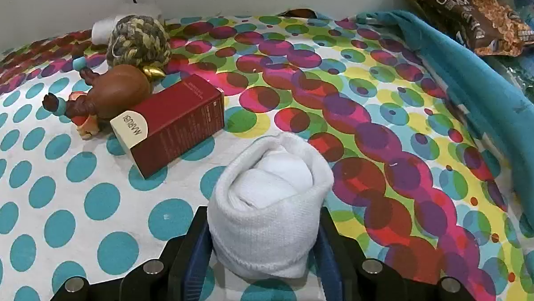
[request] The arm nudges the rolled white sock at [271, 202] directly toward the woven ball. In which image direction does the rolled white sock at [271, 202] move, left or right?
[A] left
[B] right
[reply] A
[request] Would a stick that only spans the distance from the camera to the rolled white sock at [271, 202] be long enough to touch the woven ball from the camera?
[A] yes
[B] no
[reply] B
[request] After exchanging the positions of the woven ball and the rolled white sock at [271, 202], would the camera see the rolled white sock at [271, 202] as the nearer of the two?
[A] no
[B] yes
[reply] A
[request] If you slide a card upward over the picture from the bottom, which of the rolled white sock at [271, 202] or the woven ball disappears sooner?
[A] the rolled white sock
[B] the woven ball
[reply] A
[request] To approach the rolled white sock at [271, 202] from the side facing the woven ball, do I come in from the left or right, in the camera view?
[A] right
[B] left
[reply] B
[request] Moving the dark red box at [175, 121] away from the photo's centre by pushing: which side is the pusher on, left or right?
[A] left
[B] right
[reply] B
